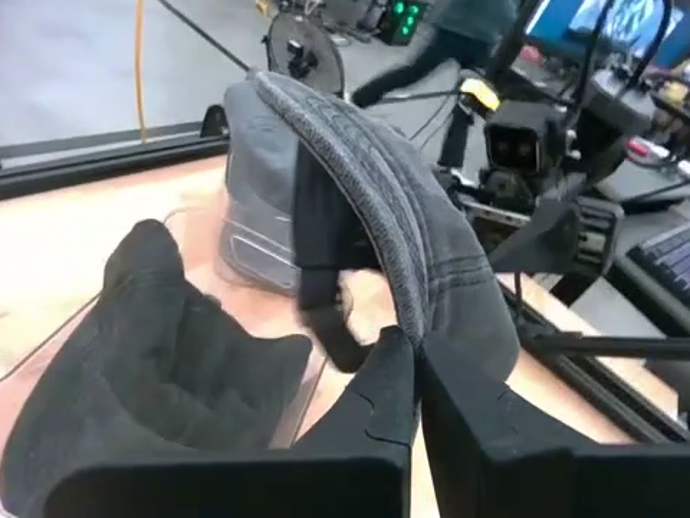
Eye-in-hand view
[INFO] point column 75, row 66 depth value (meters): 2.31
[INFO] point column 500, row 180 distance from viewpoint (meters): 0.38
[INFO] range to point column 597, row 301 (meters): 0.74
